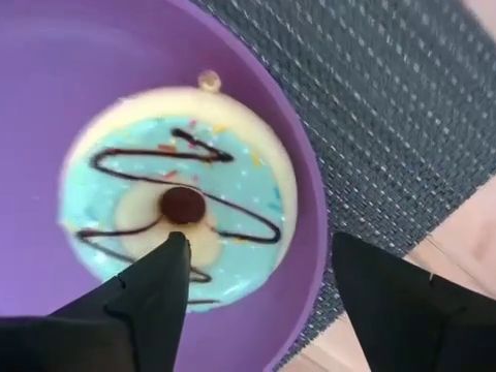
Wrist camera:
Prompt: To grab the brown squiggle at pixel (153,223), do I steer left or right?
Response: Left.

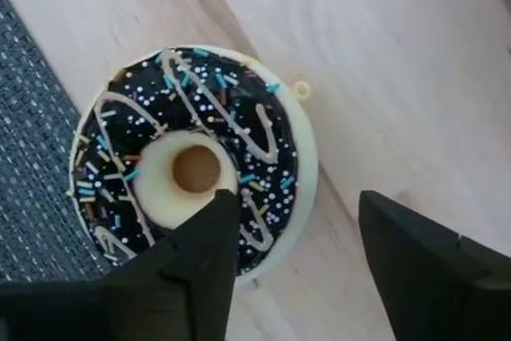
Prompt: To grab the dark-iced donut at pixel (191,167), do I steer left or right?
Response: Left.

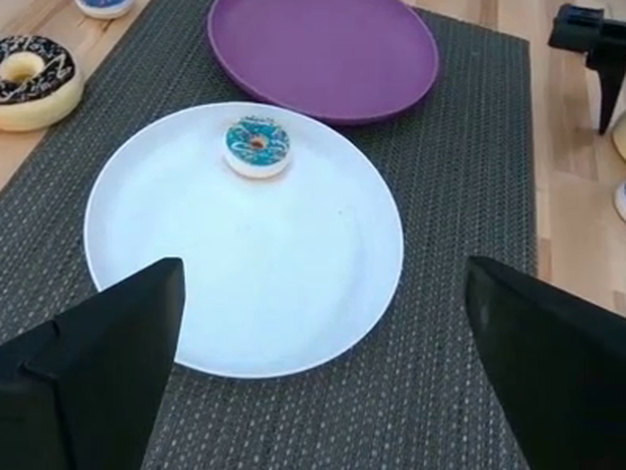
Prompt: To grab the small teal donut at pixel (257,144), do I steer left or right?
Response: Left.

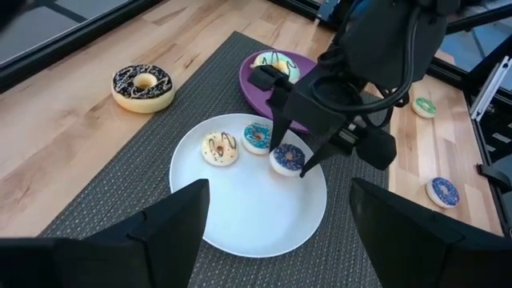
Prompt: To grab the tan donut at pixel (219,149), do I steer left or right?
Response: Left.

